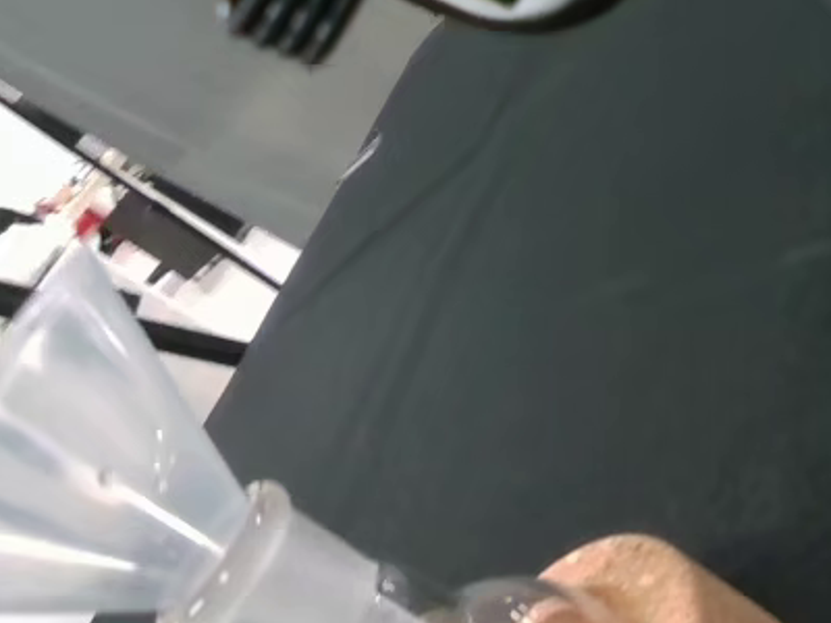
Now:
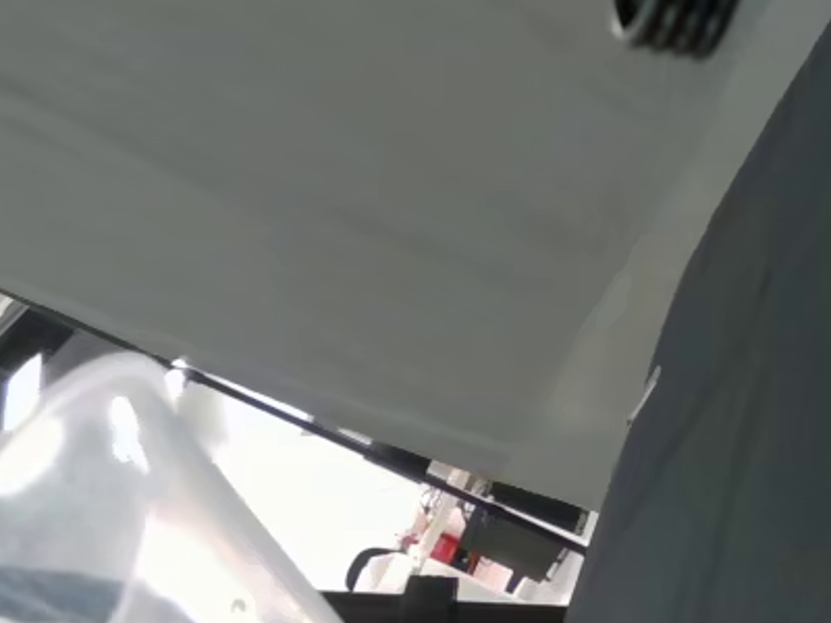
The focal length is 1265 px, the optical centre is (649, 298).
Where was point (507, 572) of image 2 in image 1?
[153, 263]
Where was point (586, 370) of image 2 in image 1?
[287, 90]
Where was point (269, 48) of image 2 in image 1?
out of view
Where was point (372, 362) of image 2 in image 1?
[51, 23]
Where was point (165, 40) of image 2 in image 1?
out of view
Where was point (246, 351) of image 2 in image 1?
out of view
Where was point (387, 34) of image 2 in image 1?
out of view
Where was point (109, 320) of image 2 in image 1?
out of view
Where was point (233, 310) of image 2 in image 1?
out of view
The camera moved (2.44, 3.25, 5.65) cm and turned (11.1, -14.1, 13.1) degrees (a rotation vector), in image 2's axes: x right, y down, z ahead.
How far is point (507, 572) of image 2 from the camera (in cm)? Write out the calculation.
In image 1: (153, 263)
Lens distortion: small
Corrected for the turn = (153, 263) rotated by (-11.1, 14.1, -13.1) degrees = (511, 579)
Parallax in y = 579 - 572 = 7 px, too small to triangulate
Estimated depth ≈ 513.1 cm
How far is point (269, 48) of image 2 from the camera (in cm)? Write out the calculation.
In image 1: out of view, so can't triangulate
Estimated depth ≈ 173.2 cm
